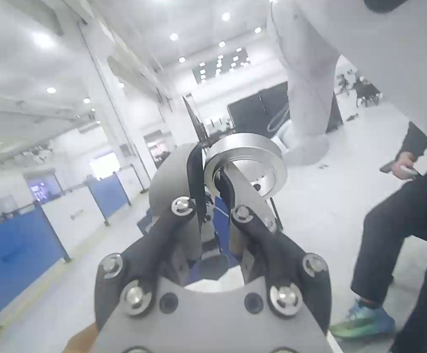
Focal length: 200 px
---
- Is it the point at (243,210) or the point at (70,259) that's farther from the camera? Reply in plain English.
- The point at (70,259) sits farther back.
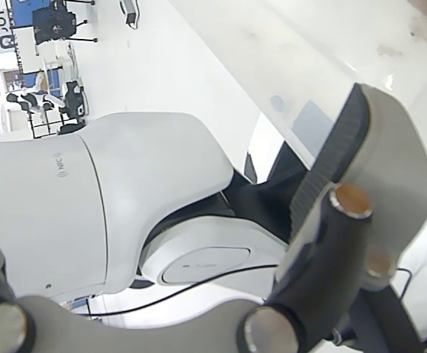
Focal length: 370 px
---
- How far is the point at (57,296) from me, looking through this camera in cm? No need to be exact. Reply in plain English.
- It's 45 centimetres away.
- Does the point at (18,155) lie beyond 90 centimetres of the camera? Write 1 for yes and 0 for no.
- 0
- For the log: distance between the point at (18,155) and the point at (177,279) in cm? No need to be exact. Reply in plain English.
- The distance is about 27 centimetres.
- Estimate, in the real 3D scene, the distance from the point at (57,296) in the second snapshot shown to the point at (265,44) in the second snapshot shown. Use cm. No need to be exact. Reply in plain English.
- Estimated: 38 centimetres.
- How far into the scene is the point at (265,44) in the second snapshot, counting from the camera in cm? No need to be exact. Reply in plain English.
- Close to 41 centimetres.
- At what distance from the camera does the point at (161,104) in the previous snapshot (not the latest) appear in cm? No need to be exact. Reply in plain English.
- 708 centimetres or so.
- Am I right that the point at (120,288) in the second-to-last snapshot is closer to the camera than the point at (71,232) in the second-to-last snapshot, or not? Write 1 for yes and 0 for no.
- 1
